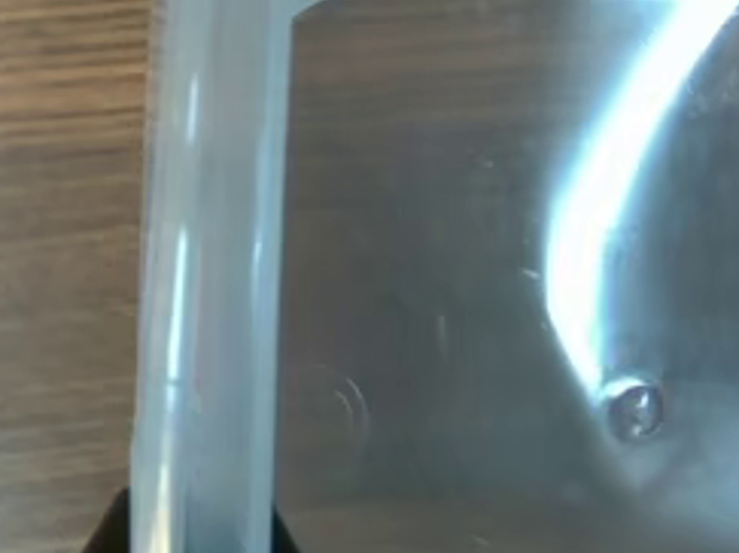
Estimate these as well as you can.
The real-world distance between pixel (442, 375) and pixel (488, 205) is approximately 37 mm.
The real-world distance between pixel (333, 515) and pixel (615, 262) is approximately 79 mm.
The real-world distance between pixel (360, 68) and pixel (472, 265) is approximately 47 mm.
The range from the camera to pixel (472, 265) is 206 mm.
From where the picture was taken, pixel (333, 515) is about 216 mm away.
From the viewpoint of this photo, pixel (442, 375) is 212 mm away.
